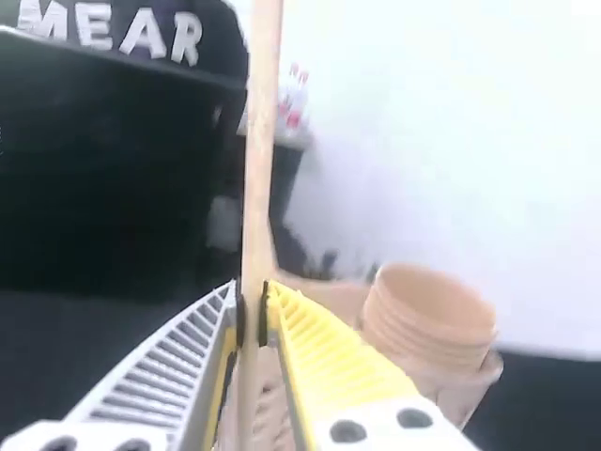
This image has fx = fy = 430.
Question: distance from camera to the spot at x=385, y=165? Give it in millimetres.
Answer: 1114 millimetres

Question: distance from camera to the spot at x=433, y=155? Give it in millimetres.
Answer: 988 millimetres

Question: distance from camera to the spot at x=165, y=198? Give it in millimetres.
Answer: 594 millimetres

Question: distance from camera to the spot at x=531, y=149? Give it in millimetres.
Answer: 787 millimetres

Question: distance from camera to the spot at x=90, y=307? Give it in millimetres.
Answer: 447 millimetres

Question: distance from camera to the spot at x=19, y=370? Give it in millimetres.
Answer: 349 millimetres

